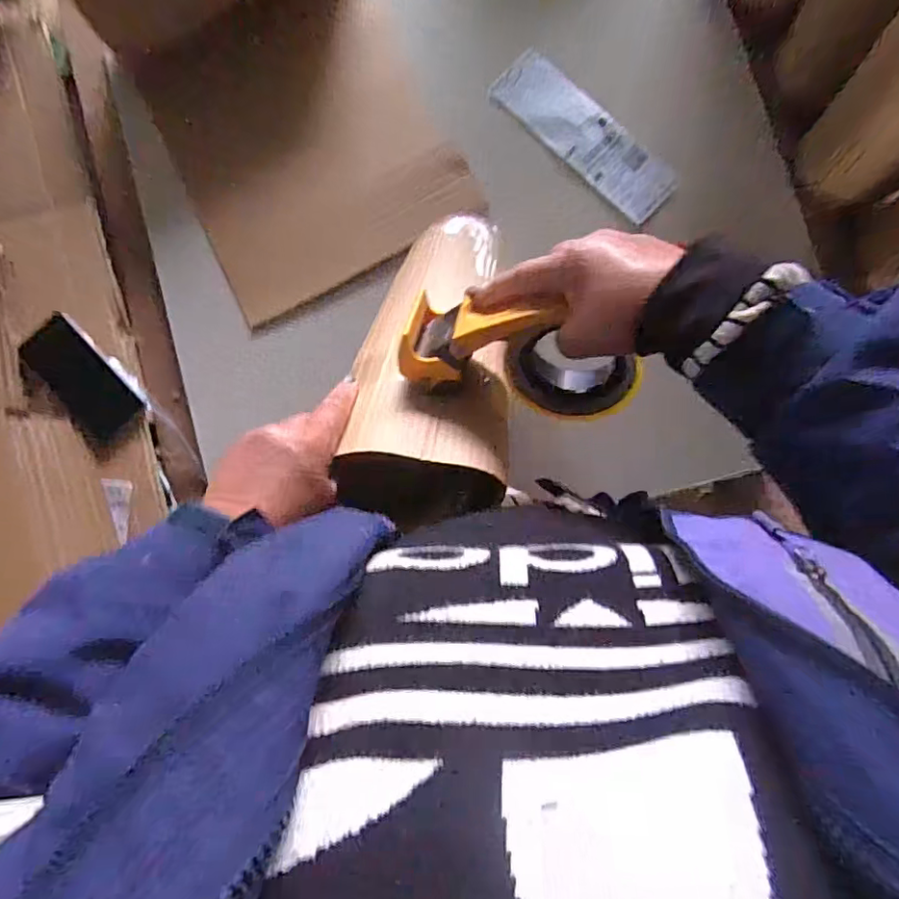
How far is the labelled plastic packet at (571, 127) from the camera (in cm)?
72.7
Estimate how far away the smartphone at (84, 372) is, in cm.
71.7
